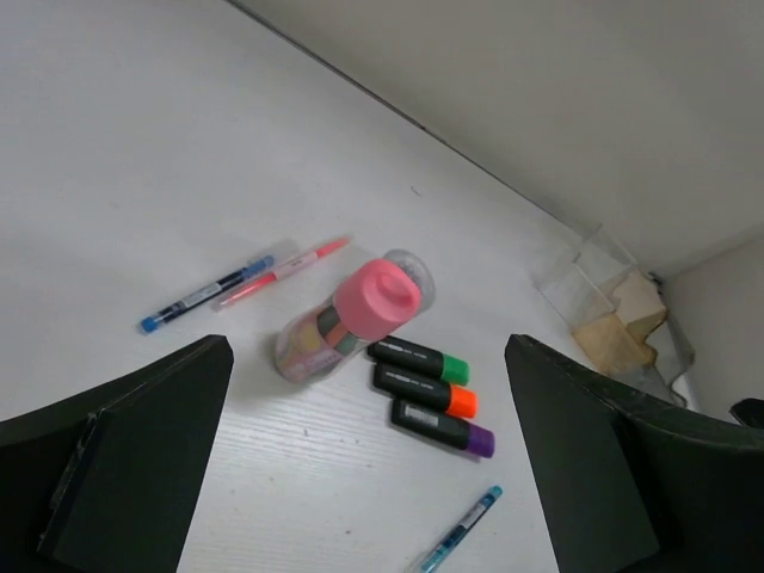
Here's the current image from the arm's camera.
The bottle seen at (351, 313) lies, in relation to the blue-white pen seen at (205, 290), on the right side of it in the image.
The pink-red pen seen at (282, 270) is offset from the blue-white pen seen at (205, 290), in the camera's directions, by 4.3 centimetres to the right, 1.6 centimetres up and 4.8 centimetres forward.
